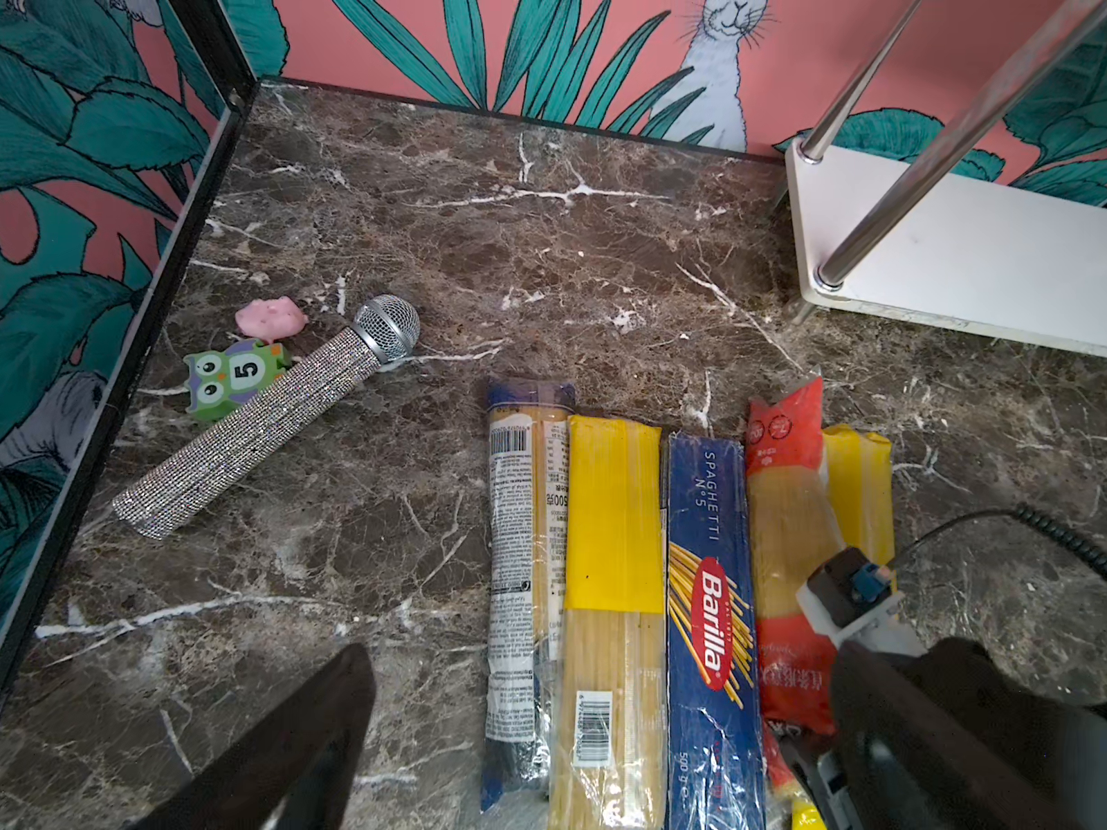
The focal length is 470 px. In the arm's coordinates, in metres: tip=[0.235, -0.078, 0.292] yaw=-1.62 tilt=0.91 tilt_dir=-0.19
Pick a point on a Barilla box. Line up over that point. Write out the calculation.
Barilla box: pixel (715, 724)
Spot straight below the gripper: (528, 643)
Error right in the image ≈ 0.128 m
Error up in the image ≈ -0.047 m
Image right, in the arm's axes = (cos(yaw), sin(yaw)) = (cos(-1.62), sin(-1.62)) = (-0.049, -0.999)
Image up, in the arm's axes = (-sin(yaw), cos(yaw)) = (0.999, -0.049)
Move = error right × image right + error up × image up = 0.128 × (-0.049, -0.999) + (-0.047) × (0.999, -0.049) = (-0.053, -0.126) m
Goal = tip + move = (0.235, -0.078) + (-0.053, -0.126) = (0.182, -0.204) m
Length of the move = √((-0.053)² + (-0.126)²) = 0.137 m
Lined up already (within 0.02 m)? 0.137 ≥ 0.02, so no
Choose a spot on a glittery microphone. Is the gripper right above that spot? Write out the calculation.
Glittery microphone: pixel (162, 503)
Spot straight below the gripper: (528, 643)
Error right in the image ≈ -0.247 m
Error up in the image ≈ 0.080 m
Image right, in the arm's axes = (cos(yaw), sin(yaw)) = (cos(-1.62), sin(-1.62)) = (-0.049, -0.999)
Image up, in the arm's axes = (-sin(yaw), cos(yaw)) = (0.999, -0.049)
Move = error right × image right + error up × image up = -0.247 × (-0.049, -0.999) + 0.080 × (0.999, -0.049) = (0.092, 0.243) m
Goal = tip + move = (0.235, -0.078) + (0.092, 0.243) = (0.327, 0.165) m
Length of the move = √(0.092² + 0.243²) = 0.260 m
Lined up (within 0.02 m)? 0.260 ≥ 0.02, so no
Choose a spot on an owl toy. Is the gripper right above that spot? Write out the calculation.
Owl toy: pixel (226, 375)
Spot straight below the gripper: (528, 643)
Error right in the image ≈ -0.245 m
Error up in the image ≈ 0.178 m
Image right, in the arm's axes = (cos(yaw), sin(yaw)) = (cos(-1.62), sin(-1.62)) = (-0.049, -0.999)
Image up, in the arm's axes = (-sin(yaw), cos(yaw)) = (0.999, -0.049)
Move = error right × image right + error up × image up = -0.245 × (-0.049, -0.999) + 0.178 × (0.999, -0.049) = (0.190, 0.236) m
Goal = tip + move = (0.235, -0.078) + (0.190, 0.236) = (0.425, 0.158) m
Length of the move = √(0.190² + 0.236²) = 0.303 m
Lined up (within 0.02 m)? 0.303 ≥ 0.02, so no
